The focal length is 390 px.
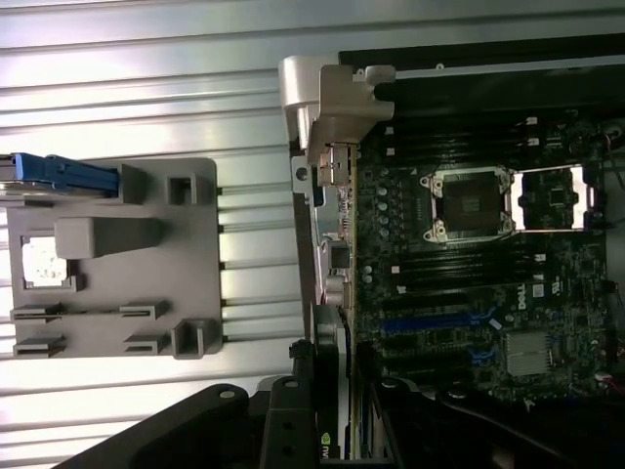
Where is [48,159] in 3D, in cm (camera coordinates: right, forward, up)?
(-17.9, 25.9, 5.4)

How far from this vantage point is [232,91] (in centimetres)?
40.0

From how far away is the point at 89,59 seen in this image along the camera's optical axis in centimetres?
39.7

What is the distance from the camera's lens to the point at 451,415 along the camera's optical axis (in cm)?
9.8

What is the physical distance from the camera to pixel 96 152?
40.3 centimetres

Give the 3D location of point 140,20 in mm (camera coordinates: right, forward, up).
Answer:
(-178, 394, 227)

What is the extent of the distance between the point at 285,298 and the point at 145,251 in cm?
15.5

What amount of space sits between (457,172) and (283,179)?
0.586ft

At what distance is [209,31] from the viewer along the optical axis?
1.297 ft

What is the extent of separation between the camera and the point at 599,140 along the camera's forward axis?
1.287 feet

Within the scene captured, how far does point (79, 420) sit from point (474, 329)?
440 millimetres

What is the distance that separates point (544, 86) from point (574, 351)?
0.277 m

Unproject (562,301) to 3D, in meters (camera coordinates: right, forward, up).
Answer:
(0.265, 0.402, -0.066)

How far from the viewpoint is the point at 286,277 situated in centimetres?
41.3

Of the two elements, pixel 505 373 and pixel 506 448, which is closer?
pixel 506 448

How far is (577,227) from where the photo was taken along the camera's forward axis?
0.350m

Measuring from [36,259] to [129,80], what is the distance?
0.678ft

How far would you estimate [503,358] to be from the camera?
0.403 metres

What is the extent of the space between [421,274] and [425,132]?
0.470 feet

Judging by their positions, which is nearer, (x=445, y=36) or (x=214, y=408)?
(x=214, y=408)

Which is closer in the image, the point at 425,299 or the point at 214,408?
the point at 214,408
